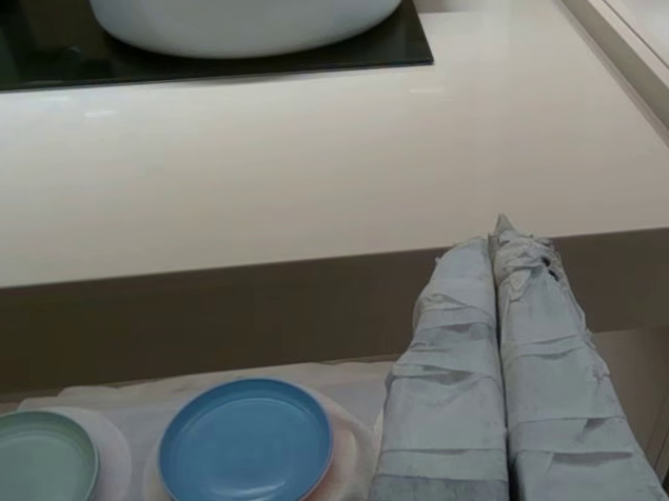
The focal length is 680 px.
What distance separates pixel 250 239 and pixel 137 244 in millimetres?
68

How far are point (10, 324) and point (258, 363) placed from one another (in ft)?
0.482

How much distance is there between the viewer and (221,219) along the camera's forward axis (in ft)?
1.472

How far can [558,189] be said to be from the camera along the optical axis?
1.451 ft

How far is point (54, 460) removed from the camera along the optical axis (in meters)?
0.804

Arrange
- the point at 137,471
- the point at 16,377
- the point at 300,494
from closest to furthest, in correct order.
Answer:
the point at 16,377 → the point at 300,494 → the point at 137,471

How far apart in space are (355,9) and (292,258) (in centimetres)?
32.5

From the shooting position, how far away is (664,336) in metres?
0.503

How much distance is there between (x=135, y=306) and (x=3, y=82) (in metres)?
0.328

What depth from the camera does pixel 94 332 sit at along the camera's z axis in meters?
0.434

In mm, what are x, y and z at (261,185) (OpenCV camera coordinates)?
(-48, -43, 477)

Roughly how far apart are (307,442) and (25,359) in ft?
1.309

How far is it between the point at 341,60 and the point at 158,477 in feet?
1.606

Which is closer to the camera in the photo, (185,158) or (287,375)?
(185,158)

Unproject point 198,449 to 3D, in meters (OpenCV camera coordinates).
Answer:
(-0.154, 0.230, 0.790)

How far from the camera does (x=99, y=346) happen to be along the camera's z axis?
442 mm

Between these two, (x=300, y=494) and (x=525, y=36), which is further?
(x=300, y=494)

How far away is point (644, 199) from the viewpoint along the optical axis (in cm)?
42.5

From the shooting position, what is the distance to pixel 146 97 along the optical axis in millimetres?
603

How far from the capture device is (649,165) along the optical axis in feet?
1.492

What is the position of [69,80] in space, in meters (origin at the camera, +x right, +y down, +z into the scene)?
(-0.228, -0.147, 0.638)

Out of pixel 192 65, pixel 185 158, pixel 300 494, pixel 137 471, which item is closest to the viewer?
pixel 185 158

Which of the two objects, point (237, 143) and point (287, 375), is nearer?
point (237, 143)
